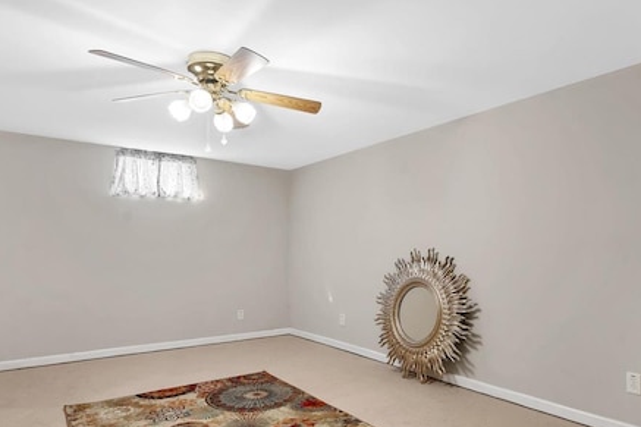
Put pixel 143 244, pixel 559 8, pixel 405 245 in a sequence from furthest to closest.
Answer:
pixel 143 244 > pixel 405 245 > pixel 559 8

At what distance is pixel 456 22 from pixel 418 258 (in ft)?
7.35

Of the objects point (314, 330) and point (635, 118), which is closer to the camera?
point (635, 118)

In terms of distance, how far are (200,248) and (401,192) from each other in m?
2.64

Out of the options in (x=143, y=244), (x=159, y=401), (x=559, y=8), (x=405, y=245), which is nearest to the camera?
(x=559, y=8)

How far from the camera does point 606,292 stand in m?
2.58

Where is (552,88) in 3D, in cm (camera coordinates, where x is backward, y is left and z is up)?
(-300, -165, 88)

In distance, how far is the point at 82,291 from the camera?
483cm

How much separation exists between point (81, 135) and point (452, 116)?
361cm

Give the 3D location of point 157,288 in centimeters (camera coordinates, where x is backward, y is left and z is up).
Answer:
(-522, 184, -88)

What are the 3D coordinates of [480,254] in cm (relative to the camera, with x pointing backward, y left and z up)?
(-345, -132, -34)

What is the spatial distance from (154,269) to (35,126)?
70.0 inches

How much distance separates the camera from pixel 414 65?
2.76 m

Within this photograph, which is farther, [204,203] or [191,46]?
[204,203]

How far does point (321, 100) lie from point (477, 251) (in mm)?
1731

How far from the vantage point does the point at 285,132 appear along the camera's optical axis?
435 centimetres

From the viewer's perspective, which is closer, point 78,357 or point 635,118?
point 635,118

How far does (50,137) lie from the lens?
15.8 ft

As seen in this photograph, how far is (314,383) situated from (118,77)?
108 inches

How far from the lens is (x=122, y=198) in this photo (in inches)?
202

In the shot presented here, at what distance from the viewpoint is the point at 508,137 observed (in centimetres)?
332

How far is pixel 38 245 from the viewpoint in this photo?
4.68 m

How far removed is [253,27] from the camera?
2390 mm
